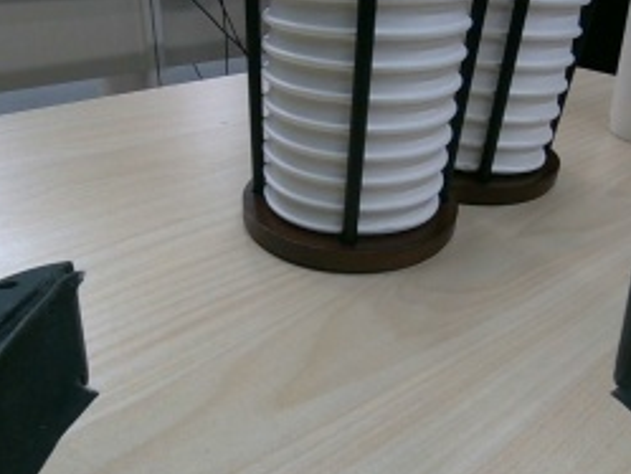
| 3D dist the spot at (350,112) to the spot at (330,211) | 4.4 centimetres |
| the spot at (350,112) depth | 21.0 centimetres |
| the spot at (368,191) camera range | 22.7 centimetres |
